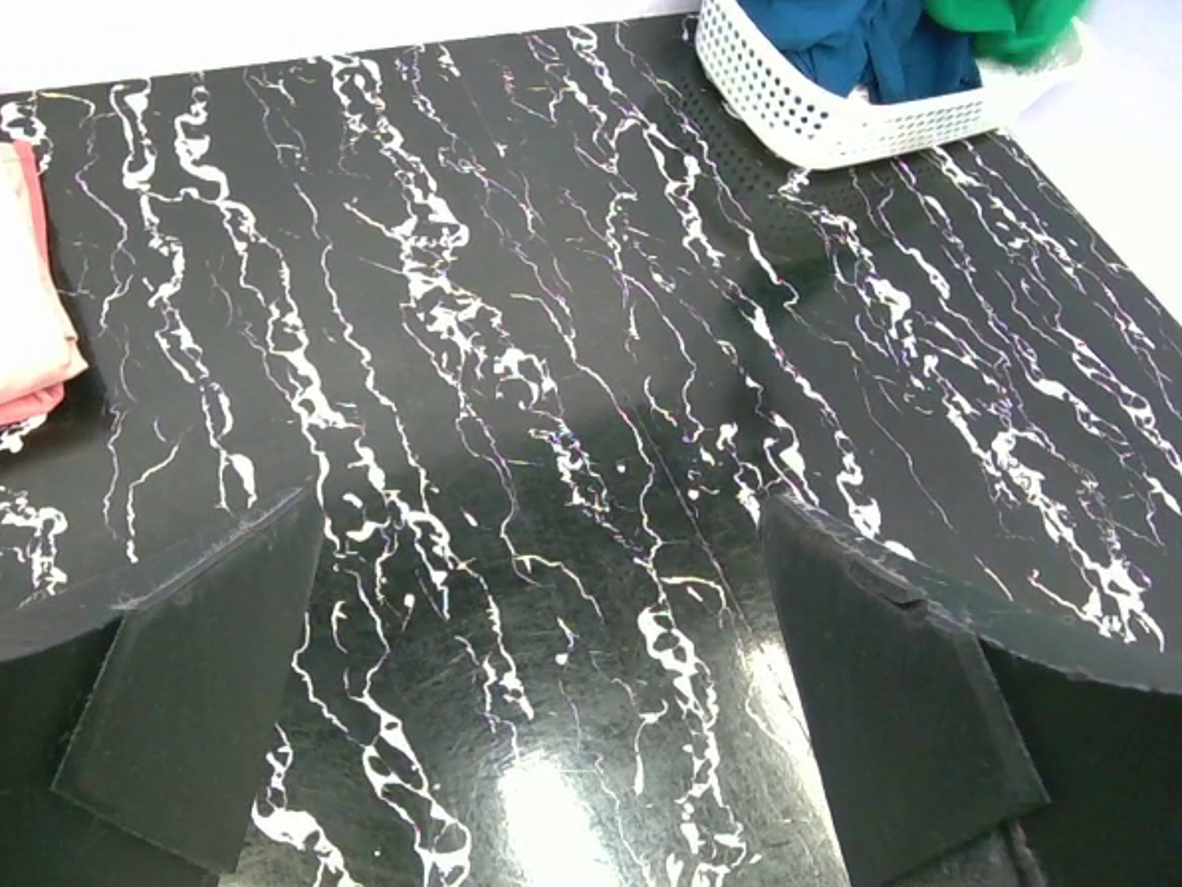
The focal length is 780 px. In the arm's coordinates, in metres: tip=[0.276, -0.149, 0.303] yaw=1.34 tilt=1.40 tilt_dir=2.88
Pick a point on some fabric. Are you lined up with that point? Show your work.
Fabric: at (2, 356)
Where the gripper would land, going straight down: (438, 739)
Error right in the image ≈ -0.244 m
Error up in the image ≈ 0.169 m
Image right, in the arm's axes = (cos(yaw), sin(yaw)) = (cos(1.34), sin(1.34)) = (0.229, 0.973)
Image up, in the arm's axes = (-sin(yaw), cos(yaw)) = (-0.973, 0.229)
Move = error right × image right + error up × image up = -0.244 × (0.229, 0.973) + 0.169 × (-0.973, 0.229) = (-0.220, -0.199) m
Goal = tip + move = (0.276, -0.149) + (-0.220, -0.199) = (0.056, -0.348) m
Distance to move = √((-0.220)² + (-0.199)²) = 0.297 m
Lined up (within 0.02 m)? 0.297 ≥ 0.02, so no
